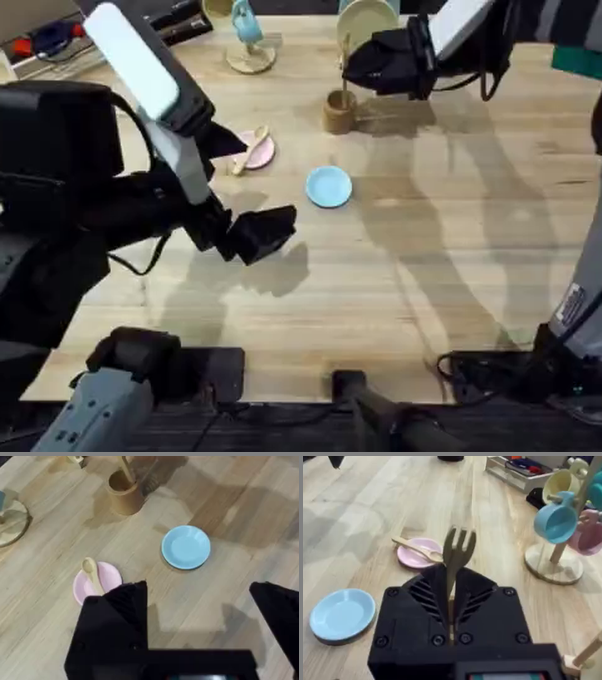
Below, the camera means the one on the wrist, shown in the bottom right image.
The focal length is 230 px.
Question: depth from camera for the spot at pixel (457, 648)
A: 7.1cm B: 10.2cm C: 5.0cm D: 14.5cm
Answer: B

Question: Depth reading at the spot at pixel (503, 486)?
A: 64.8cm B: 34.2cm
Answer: A

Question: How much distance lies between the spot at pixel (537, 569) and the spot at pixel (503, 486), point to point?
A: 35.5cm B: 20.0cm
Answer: A

